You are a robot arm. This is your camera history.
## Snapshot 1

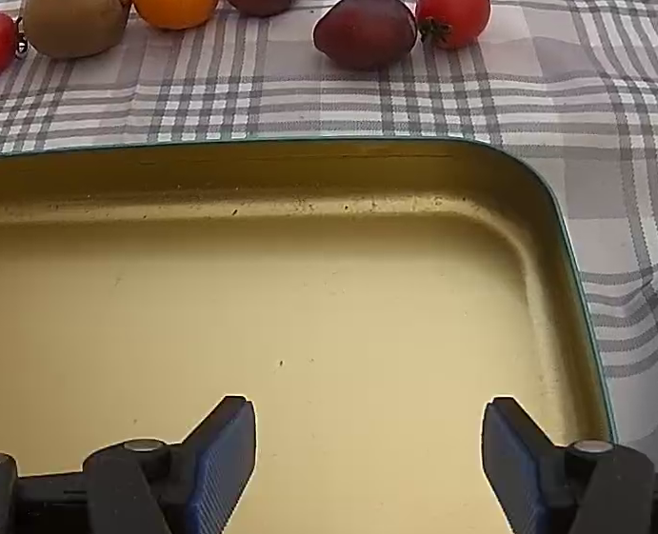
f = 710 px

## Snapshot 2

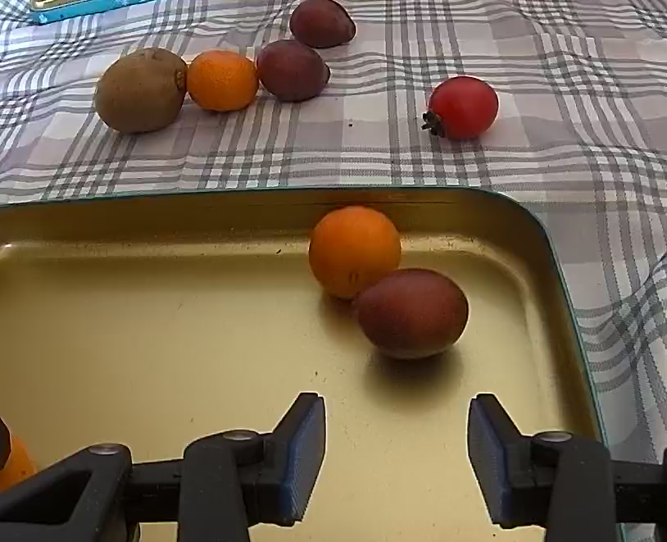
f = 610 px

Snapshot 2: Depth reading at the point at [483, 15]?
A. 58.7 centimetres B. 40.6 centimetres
B.
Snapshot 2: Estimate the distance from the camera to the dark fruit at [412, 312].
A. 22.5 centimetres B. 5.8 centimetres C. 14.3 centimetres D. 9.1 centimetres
A.
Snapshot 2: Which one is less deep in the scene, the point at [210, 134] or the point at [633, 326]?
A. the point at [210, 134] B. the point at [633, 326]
B.
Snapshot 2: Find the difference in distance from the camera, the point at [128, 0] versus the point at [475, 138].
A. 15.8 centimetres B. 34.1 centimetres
A.
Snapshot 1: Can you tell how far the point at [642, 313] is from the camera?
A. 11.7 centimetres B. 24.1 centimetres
B.
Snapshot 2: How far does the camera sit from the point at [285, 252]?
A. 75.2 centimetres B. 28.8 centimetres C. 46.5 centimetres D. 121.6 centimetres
B.
